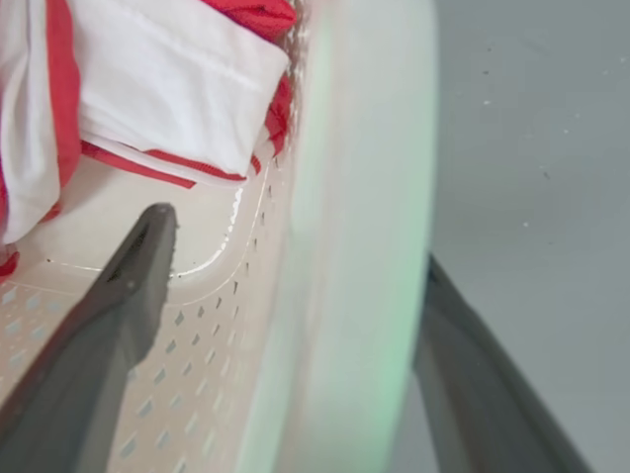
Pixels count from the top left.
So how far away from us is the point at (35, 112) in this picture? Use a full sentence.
The picture puts the point at (35, 112) at a depth of 168 mm.
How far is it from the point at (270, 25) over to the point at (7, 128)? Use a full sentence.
The distance of the point at (270, 25) from the point at (7, 128) is about 107 mm.
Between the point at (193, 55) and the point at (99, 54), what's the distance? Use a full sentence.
The point at (99, 54) lies at a distance from the point at (193, 55) of about 36 mm.
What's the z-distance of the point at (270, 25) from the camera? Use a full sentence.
The depth of the point at (270, 25) is 178 mm.
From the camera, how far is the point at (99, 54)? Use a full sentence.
Relative to the camera, the point at (99, 54) sits at a depth of 172 mm.
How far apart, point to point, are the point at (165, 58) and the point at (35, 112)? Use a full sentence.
A straight line from the point at (165, 58) to the point at (35, 112) would be 53 mm long.
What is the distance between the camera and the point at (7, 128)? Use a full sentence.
The camera sees the point at (7, 128) at a depth of 168 mm.
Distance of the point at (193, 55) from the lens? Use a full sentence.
Along the camera's viewing axis, the point at (193, 55) is 173 mm out.
